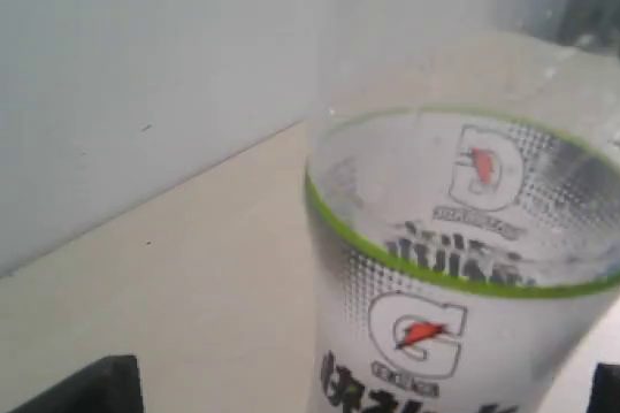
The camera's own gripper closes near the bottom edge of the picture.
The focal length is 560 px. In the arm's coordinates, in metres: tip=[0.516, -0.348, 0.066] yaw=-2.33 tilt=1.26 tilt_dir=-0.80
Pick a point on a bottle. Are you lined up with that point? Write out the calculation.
Bottle: at (468, 311)
Spot straight below the gripper: (374, 401)
Error right in the picture ≈ 0.012 m
Error up in the picture ≈ -0.005 m (measured parallel to the ground, though from here the point appears above the landing spot)
Picture right, in the arm's axes = (cos(yaw), sin(yaw)) = (cos(-2.33), sin(-2.33)) = (-0.688, -0.725)
Picture up, in the arm's axes = (-sin(yaw), cos(yaw)) = (0.725, -0.688)
Move = error right × picture right + error up × picture up = 0.012 × (-0.688, -0.725) + (-0.005) × (0.725, -0.688) = (-0.012, -0.005) m
Target = tip + move = (0.516, -0.348) + (-0.012, -0.005) = (0.504, -0.353) m
Distance to move = √((-0.012)² + (-0.005)²) = 0.013 m
Lined up (within 0.02 m)? 0.013 < 0.02, so yes
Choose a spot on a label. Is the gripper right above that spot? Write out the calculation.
Label: at (445, 333)
Spot straight below the gripper: (374, 401)
Error right in the picture ≈ 0.009 m
Error up in the picture ≈ -0.005 m (measured parallel to the ground, though from here the point appears above the landing spot)
Picture right, in the arm's axes = (cos(yaw), sin(yaw)) = (cos(-2.33), sin(-2.33)) = (-0.688, -0.725)
Picture up, in the arm's axes = (-sin(yaw), cos(yaw)) = (0.725, -0.688)
Move = error right × picture right + error up × picture up = 0.009 × (-0.688, -0.725) + (-0.005) × (0.725, -0.688) = (-0.010, -0.003) m
Target = tip + move = (0.516, -0.348) + (-0.010, -0.003) = (0.506, -0.351) m
Distance to move = √((-0.010)² + (-0.003)²) = 0.010 m
Lined up (within 0.02 m)? 0.010 < 0.02, so yes
